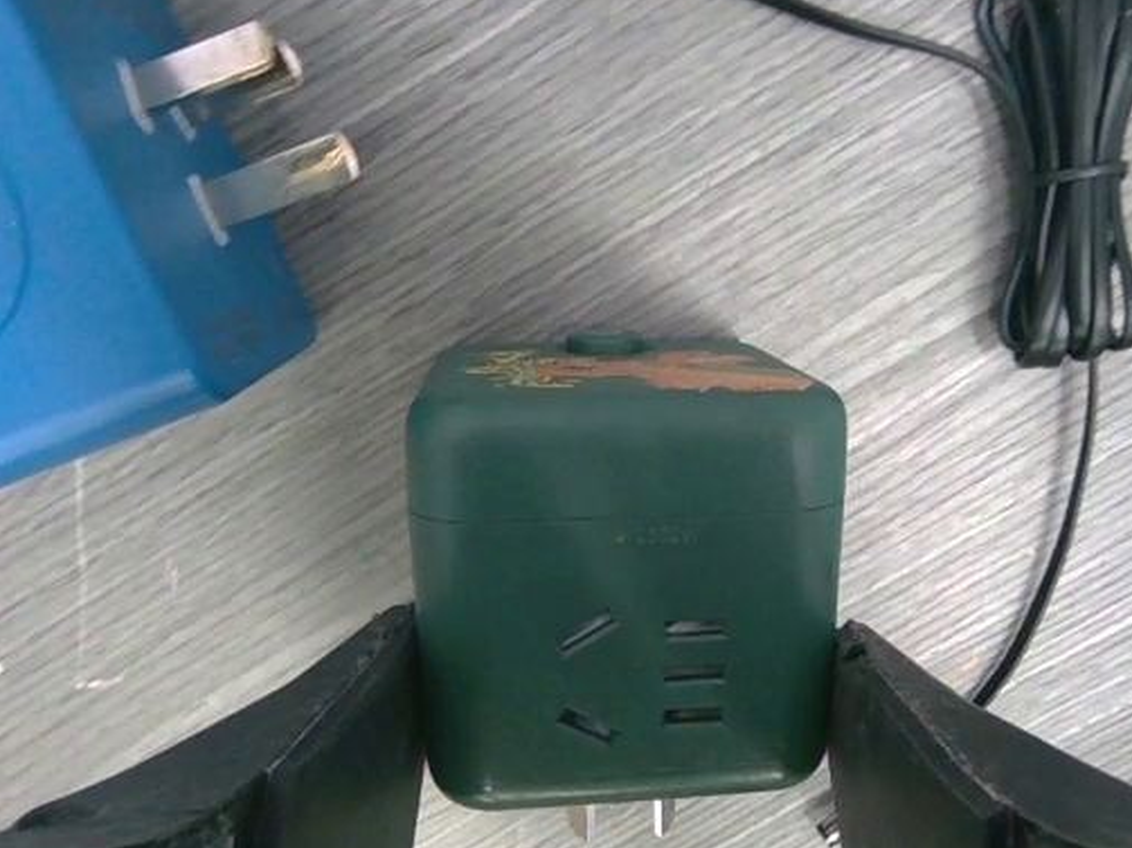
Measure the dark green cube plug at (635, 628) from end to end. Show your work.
Physical size ~ 6.9 cm
Endpoints: (620, 334), (645, 797)
Apparent size = sqrt((645 - 620)**2 + (797 - 334)**2) = 464 px
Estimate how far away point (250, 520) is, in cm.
17.5
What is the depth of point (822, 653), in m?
0.130
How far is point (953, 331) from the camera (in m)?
0.179
